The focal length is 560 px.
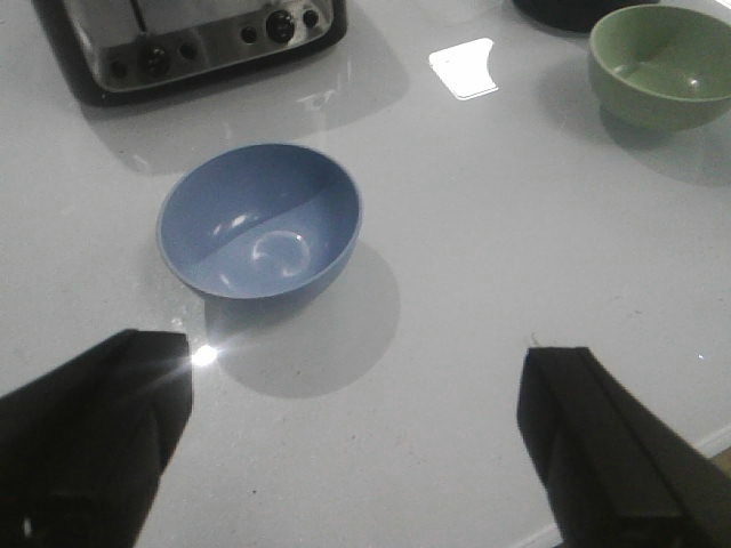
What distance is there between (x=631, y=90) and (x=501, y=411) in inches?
10.97

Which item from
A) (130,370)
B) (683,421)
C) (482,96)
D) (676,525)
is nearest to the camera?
(676,525)

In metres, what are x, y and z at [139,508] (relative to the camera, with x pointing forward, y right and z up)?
(0.084, -0.034, -0.038)

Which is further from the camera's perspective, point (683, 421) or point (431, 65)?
point (431, 65)

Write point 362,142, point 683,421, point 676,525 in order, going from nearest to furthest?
point 676,525
point 683,421
point 362,142

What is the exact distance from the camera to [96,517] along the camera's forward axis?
0.227 ft

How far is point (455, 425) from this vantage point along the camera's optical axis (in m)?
0.339

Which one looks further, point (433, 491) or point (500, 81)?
point (500, 81)

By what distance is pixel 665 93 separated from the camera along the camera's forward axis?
522 millimetres

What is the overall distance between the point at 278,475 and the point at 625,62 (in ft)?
1.562

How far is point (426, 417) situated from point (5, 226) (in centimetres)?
35.9

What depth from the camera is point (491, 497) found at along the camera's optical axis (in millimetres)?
315

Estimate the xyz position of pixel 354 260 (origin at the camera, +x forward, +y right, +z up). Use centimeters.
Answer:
(41.5, -0.9, -0.9)

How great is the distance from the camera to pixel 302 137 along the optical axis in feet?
1.637

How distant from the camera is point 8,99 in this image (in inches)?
21.32

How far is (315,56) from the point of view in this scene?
1.875 feet

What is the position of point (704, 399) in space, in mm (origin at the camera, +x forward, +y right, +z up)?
(345, 206, -92)

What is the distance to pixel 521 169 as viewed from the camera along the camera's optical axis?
0.466m

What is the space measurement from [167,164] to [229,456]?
0.861 ft

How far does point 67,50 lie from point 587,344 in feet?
1.512

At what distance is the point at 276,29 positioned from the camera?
1.696ft

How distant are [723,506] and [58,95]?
2.006 ft

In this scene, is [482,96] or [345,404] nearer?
[345,404]
